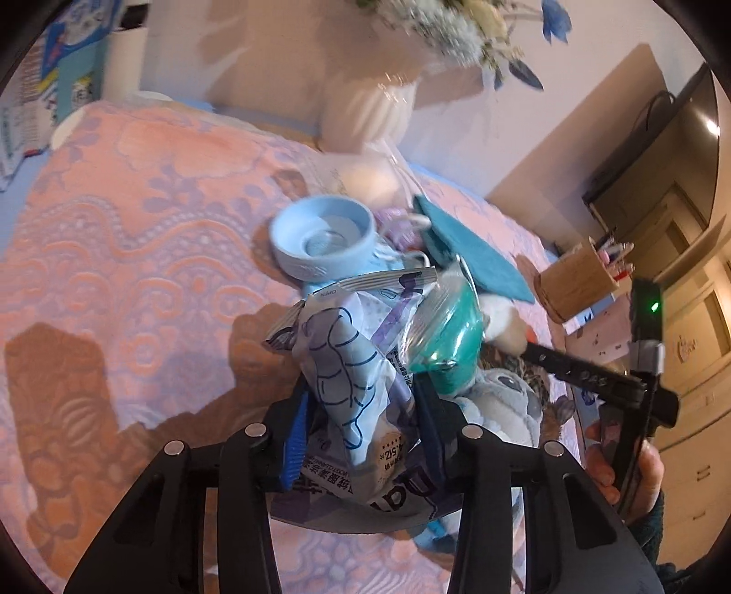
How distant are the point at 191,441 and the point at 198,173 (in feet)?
0.610

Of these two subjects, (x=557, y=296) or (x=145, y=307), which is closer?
(x=145, y=307)

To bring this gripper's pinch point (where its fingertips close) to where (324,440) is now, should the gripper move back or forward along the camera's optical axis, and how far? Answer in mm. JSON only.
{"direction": "back", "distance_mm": 37}

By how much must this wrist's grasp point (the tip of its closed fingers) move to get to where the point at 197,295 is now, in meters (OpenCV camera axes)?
(-0.092, -0.040, 0.007)

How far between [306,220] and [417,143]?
0.940ft

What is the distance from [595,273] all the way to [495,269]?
0.657ft

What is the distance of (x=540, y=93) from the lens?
0.274 meters

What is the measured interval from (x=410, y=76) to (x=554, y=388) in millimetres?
381

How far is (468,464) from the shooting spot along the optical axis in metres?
0.065

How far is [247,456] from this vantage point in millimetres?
64

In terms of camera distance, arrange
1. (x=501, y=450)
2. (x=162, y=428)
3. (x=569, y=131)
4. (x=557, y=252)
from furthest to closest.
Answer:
(x=557, y=252) → (x=569, y=131) → (x=162, y=428) → (x=501, y=450)

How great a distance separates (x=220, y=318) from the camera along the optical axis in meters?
0.139

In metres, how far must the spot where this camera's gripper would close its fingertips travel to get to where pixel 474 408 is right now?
0.066

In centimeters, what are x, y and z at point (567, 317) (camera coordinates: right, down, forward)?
(31.4, 1.9, 34.8)

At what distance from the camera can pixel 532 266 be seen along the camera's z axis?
40.4 centimetres

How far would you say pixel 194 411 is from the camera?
109mm

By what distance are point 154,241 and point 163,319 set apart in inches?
2.08

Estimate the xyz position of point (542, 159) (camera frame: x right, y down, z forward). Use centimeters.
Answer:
(33.5, -27.1, 39.1)

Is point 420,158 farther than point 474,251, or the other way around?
point 420,158

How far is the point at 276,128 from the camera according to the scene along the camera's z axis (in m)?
0.273

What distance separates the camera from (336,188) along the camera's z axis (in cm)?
20.4

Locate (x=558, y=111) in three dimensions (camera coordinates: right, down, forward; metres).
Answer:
(0.324, -0.323, 0.296)

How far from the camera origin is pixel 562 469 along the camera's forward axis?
5.2 centimetres

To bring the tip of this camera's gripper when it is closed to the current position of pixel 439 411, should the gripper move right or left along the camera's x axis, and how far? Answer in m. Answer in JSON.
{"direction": "right", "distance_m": 0.026}

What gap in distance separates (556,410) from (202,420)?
245 mm

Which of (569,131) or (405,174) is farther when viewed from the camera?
(569,131)

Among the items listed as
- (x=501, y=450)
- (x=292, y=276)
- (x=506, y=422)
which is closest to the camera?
(x=501, y=450)
